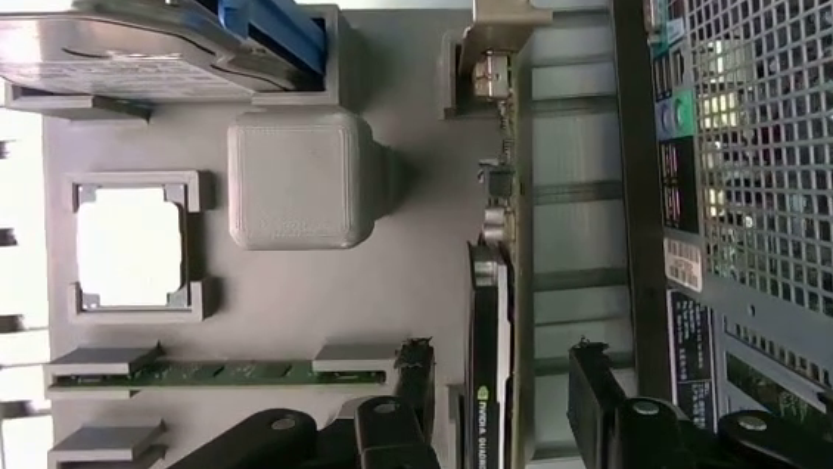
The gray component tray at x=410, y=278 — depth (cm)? 26.1 centimetres
